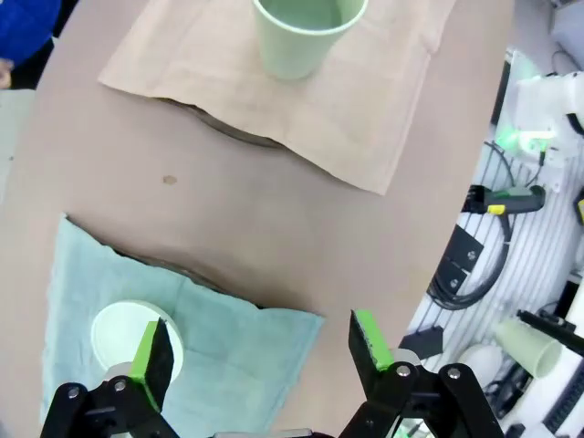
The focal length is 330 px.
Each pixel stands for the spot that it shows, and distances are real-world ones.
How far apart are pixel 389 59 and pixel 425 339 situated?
1.623 feet

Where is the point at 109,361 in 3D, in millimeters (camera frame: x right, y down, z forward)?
(-210, 162, 334)

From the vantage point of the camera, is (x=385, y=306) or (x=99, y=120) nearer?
(x=99, y=120)

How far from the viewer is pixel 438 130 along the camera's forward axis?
386 millimetres

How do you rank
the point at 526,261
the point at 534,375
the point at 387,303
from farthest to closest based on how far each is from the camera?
the point at 526,261 > the point at 534,375 > the point at 387,303

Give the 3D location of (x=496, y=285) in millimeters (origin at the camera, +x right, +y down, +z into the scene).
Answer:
(445, 123, 589)

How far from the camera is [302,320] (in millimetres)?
387

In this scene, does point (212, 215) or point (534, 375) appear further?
point (534, 375)

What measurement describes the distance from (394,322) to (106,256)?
37.5cm

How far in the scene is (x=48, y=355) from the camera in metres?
0.37

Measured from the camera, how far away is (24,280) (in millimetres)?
363

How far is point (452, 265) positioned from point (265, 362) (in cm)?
38.6

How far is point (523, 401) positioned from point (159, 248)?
34.19 inches

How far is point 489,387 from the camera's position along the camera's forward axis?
587mm

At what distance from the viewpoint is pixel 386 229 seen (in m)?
0.40

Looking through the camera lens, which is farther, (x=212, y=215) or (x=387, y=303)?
(x=387, y=303)

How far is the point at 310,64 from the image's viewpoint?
0.30 metres

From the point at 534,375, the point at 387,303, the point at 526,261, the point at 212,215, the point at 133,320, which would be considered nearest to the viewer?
the point at 133,320

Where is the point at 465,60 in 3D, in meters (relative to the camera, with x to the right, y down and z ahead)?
(0.254, -0.232, 0.376)

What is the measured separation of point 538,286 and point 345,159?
618mm

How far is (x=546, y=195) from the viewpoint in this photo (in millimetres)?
576

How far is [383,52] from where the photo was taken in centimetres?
36.0

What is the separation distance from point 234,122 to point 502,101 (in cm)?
53.3
